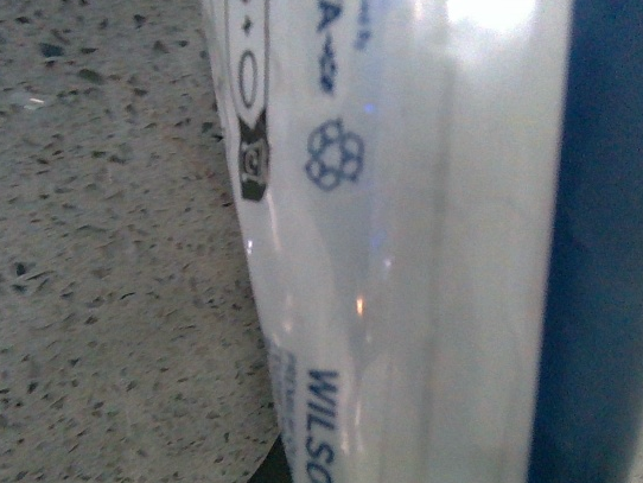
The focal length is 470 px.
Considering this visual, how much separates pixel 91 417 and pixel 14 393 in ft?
0.05

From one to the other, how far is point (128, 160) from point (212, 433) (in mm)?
68

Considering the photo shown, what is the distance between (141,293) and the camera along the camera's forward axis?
10.3 centimetres

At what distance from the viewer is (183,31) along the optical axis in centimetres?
10.1

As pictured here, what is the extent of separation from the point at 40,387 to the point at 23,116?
0.05 meters

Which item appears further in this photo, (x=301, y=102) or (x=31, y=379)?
(x=31, y=379)

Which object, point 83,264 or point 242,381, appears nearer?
point 83,264

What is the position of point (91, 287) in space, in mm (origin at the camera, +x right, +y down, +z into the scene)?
(-48, 10, 98)

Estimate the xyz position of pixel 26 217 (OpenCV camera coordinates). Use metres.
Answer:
(-0.057, -0.005, 0.091)

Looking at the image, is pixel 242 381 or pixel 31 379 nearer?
pixel 31 379

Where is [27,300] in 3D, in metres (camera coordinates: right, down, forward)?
(-0.058, 0.012, 0.093)

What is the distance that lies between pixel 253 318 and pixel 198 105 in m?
0.05

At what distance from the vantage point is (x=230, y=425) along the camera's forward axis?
0.12 metres

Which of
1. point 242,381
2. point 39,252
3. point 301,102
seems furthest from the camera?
point 242,381

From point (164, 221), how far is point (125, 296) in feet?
0.06

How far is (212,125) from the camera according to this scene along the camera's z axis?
10.7cm

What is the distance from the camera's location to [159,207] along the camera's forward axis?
10.3 centimetres

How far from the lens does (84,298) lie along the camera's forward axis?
98 millimetres

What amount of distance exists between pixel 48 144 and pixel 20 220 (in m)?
0.01

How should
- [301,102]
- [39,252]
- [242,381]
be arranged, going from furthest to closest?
1. [242,381]
2. [39,252]
3. [301,102]

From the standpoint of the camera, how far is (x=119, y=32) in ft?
0.31

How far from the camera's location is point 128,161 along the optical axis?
9.9 cm

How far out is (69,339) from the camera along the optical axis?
0.10m
